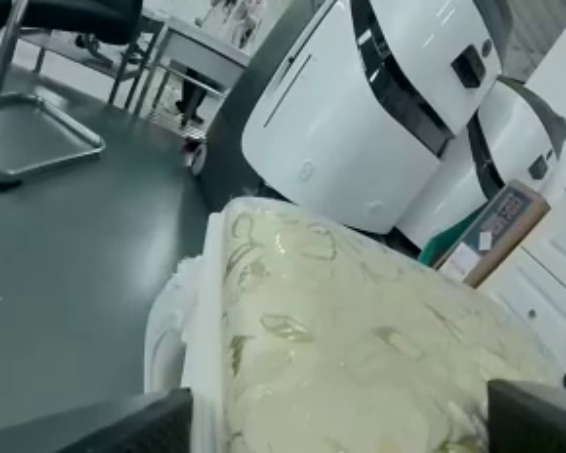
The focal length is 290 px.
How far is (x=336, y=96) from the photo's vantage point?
27.46 inches

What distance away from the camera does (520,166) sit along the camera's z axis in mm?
942

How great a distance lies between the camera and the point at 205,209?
39.80 inches

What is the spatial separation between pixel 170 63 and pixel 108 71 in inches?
14.35

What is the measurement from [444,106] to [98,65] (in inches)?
65.99

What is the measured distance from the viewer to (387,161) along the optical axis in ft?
2.570

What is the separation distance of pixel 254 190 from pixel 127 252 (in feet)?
1.200

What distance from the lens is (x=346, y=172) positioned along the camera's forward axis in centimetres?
76.2

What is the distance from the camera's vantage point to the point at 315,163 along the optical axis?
29.61 inches

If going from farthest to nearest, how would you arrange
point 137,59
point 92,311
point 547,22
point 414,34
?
point 547,22
point 137,59
point 414,34
point 92,311

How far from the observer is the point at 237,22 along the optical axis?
80.95 inches

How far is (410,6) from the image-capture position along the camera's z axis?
0.599 meters

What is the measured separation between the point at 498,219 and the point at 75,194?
124.8 cm

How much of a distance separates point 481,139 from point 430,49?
56.3 cm

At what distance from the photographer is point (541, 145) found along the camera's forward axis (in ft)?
2.964

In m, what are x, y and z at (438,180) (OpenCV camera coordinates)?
(0.623, -0.195, 1.082)

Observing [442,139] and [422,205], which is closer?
[442,139]

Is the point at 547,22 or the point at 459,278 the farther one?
the point at 547,22

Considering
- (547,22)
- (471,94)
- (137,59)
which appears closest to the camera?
(471,94)

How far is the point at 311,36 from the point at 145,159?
0.746 m

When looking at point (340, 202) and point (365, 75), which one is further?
point (340, 202)

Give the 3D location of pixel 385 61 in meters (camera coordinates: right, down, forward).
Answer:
(0.236, -0.409, 0.639)

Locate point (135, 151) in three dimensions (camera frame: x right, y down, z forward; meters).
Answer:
(-0.588, -0.296, 1.134)
